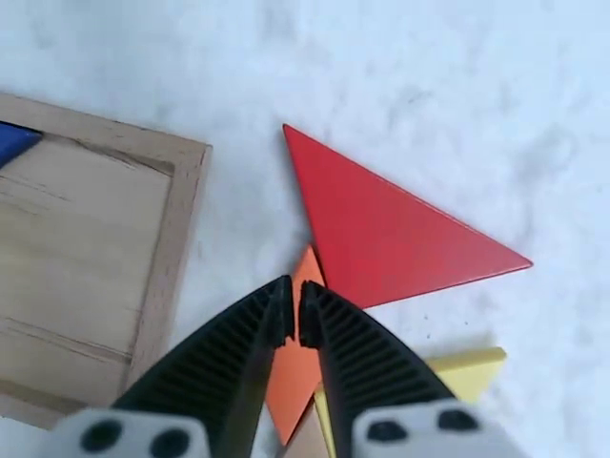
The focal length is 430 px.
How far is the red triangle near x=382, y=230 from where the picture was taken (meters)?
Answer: Around 0.142 meters.
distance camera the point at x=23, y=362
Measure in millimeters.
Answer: Somewhere near 168 millimeters.
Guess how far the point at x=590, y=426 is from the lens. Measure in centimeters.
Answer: Estimated at 15.4 centimeters.
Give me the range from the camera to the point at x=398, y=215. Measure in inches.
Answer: The depth is 5.6 inches.
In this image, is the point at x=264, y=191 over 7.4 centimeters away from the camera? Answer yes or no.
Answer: yes
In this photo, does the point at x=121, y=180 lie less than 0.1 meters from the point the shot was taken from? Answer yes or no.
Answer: no
